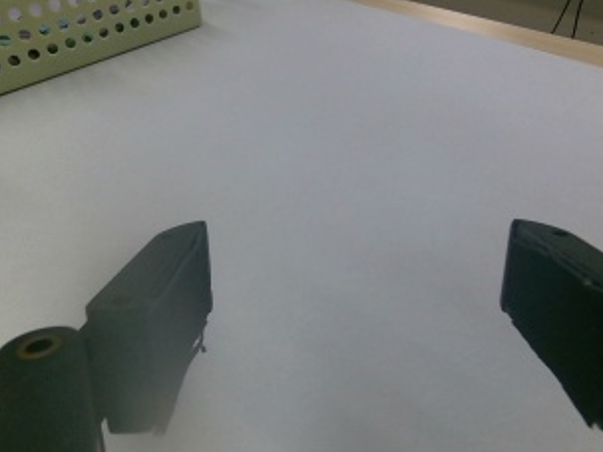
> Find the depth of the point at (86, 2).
Approximately 359 mm.
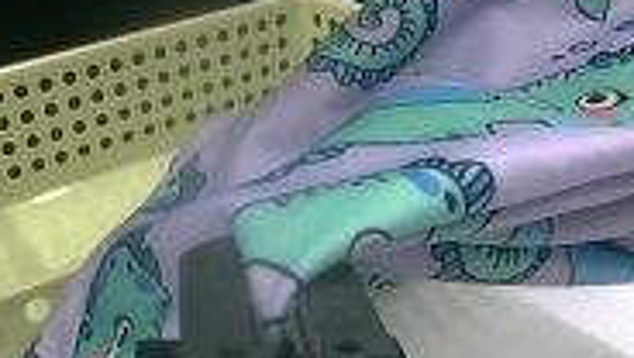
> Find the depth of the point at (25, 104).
Approximately 416 mm.
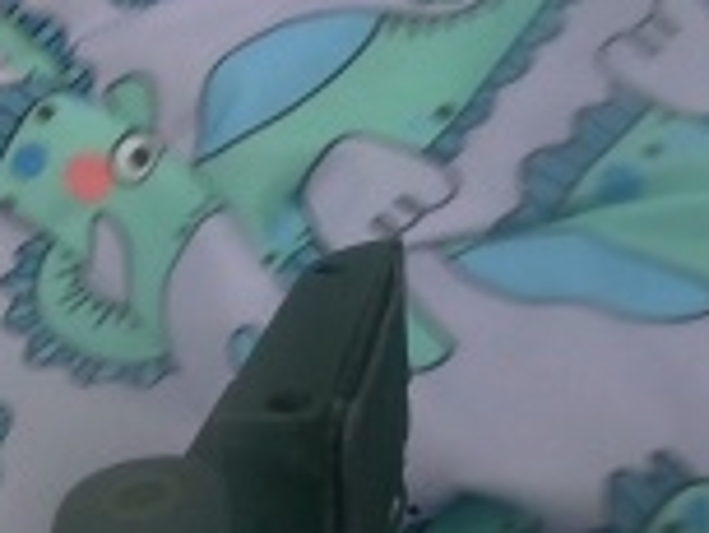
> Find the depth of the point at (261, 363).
Approximately 82 mm.
